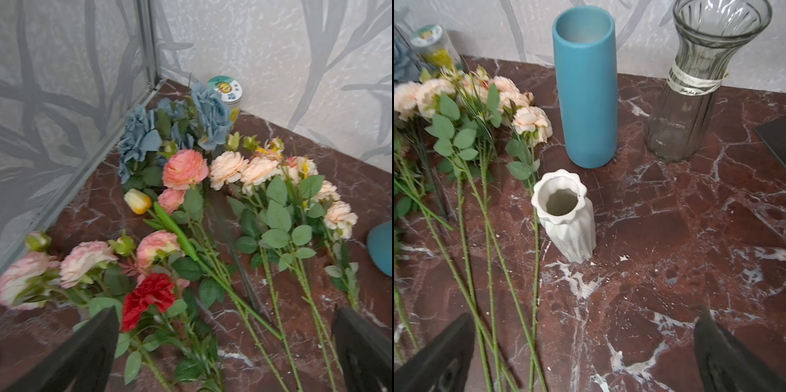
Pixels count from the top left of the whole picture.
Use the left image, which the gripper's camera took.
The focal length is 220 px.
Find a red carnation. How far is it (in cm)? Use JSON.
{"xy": [150, 298], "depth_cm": 25.5}
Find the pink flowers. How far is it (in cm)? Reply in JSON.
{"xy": [254, 170], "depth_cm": 36.4}
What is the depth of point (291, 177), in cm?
40.6
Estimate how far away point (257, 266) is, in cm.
39.0
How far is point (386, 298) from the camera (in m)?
0.410
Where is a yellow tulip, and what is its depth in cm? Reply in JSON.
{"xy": [138, 201], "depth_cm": 36.6}
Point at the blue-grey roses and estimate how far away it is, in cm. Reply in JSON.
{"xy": [144, 136], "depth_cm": 36.6}
